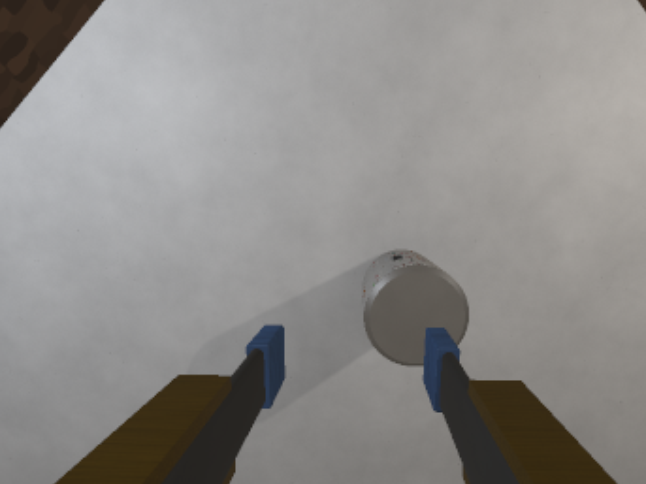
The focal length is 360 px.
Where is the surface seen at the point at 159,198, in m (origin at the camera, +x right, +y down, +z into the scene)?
(-0.150, -0.037, 0.368)

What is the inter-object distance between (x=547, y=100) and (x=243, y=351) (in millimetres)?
372

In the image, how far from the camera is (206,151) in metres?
0.360

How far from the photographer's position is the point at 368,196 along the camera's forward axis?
0.347 metres

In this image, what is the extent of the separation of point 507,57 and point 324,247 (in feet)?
0.769

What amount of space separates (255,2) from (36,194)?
10.48 inches

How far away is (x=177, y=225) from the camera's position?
36.8 centimetres

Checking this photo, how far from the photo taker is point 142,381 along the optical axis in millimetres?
386

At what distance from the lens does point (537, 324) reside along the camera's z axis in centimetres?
33.9

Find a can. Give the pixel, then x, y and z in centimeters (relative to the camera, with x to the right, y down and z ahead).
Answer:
(409, 306), at (6.0, 4.5, 24.1)

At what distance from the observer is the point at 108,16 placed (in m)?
0.359

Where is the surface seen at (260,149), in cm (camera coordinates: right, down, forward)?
(-5.4, -8.2, 35.4)

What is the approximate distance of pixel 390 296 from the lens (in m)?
0.242

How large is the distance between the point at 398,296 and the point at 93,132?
1.038ft

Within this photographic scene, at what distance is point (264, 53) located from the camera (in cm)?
34.7
